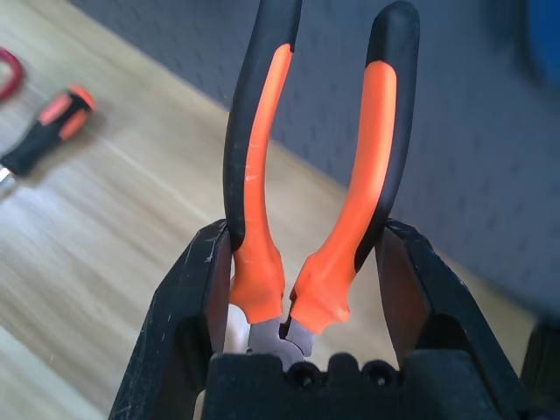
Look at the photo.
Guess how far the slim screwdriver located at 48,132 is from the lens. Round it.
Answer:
27 centimeters
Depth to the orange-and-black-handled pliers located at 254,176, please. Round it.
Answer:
10 centimeters
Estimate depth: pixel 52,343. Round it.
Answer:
21 centimeters
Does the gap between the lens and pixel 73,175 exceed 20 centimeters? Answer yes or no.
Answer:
yes
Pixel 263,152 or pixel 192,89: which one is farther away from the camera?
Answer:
pixel 192,89
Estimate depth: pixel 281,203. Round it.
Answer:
29 centimeters
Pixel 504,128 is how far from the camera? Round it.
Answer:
18 centimeters
